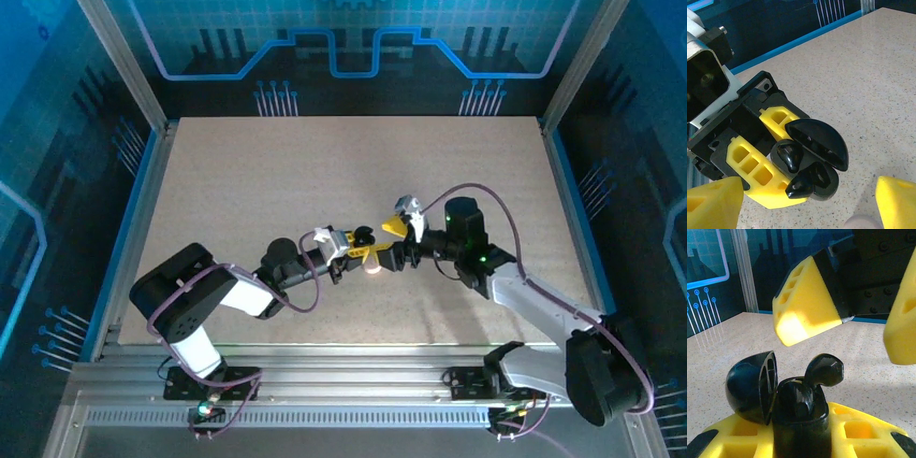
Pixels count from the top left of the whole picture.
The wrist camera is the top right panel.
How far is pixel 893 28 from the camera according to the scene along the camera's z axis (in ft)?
1.846

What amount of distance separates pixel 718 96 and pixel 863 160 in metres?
0.238

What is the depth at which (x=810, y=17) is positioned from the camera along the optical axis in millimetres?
713

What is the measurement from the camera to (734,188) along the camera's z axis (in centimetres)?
8.4

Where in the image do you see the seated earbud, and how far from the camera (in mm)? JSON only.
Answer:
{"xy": [790, 155], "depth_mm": 115}

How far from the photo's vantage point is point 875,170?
0.274m

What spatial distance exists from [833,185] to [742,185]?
0.167 ft

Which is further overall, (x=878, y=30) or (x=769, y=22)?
(x=769, y=22)

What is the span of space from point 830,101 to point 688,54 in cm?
33.6

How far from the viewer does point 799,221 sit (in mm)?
254

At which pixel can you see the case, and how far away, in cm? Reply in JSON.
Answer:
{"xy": [826, 183], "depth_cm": 10.8}

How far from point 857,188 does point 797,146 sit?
0.605 feet

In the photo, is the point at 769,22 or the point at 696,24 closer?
the point at 696,24

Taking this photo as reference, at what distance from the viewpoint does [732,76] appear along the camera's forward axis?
0.162 m

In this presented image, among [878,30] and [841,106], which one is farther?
[878,30]

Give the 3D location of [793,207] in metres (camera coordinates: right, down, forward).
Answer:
(-0.012, 0.135, 0.270)

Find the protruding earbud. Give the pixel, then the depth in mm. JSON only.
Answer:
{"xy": [800, 185], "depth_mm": 99}

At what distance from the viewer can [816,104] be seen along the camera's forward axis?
0.415 m

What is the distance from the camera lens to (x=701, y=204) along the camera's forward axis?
6.5 cm

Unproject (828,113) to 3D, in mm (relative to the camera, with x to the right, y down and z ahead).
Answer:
(57, -2, 385)
